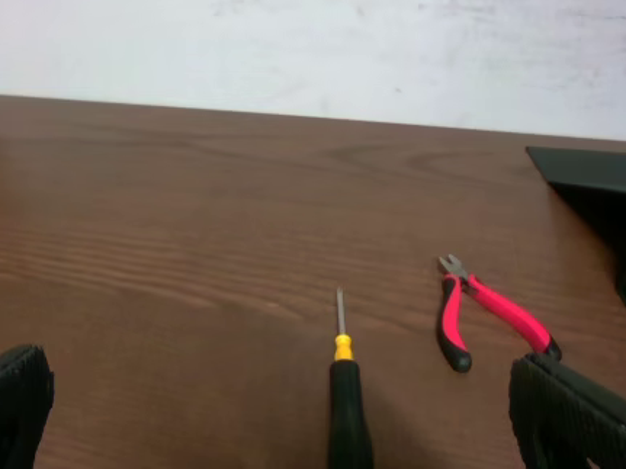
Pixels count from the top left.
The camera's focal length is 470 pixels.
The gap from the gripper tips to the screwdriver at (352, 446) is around 18 centimetres.
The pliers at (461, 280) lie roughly 29 centimetres from the fingertips.
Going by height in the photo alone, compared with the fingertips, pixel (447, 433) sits lower.
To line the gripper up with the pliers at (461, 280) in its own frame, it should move 13 centimetres to the right and 13 centimetres down.
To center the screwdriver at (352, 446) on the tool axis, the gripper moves 4 centimetres to the right and 14 centimetres down.
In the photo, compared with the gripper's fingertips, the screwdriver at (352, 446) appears lower.
